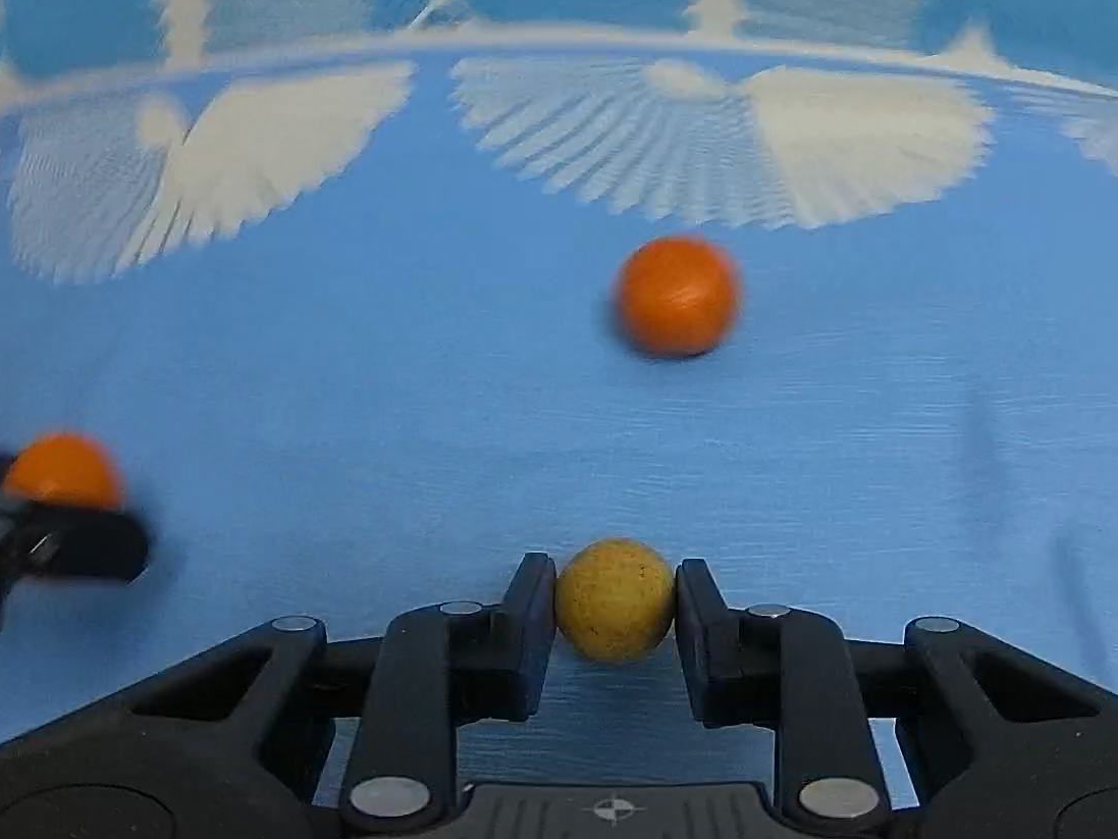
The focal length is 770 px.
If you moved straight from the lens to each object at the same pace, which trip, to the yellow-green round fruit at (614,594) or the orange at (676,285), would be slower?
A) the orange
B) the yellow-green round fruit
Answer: A)
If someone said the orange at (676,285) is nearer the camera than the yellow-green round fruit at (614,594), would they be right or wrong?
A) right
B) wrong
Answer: B)
